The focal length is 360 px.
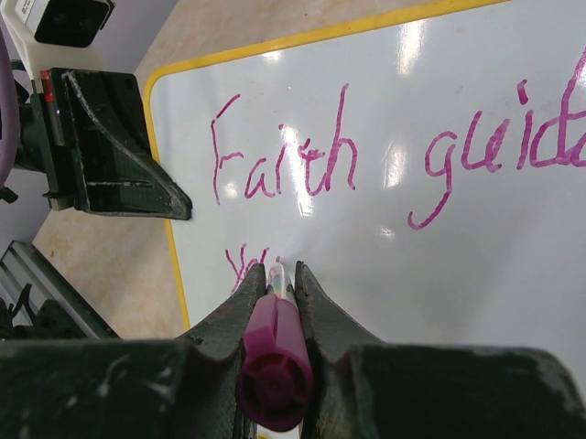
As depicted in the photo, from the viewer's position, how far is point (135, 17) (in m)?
0.67

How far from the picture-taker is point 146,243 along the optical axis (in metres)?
0.47

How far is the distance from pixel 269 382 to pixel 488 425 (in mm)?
47

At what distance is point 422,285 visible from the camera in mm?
177

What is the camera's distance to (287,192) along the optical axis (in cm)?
20.5

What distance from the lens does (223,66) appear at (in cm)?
20.4

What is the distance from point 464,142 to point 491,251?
50 millimetres

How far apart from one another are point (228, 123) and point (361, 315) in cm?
13.6

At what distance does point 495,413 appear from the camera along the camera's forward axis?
1.41 inches

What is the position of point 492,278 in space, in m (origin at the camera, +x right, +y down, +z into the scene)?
(0.089, 0.025, 0.159)

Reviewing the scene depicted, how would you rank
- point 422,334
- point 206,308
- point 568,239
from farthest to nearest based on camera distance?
point 206,308, point 422,334, point 568,239

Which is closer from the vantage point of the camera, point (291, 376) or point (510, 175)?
point (291, 376)

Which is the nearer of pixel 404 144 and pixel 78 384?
pixel 78 384

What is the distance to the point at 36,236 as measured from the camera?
612mm

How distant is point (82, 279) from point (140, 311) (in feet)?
0.47

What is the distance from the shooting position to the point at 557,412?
3.6 centimetres

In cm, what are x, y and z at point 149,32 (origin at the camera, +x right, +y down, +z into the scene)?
(-27.8, -36.9, 68.9)

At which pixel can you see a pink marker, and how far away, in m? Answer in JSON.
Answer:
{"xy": [275, 353], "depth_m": 0.074}
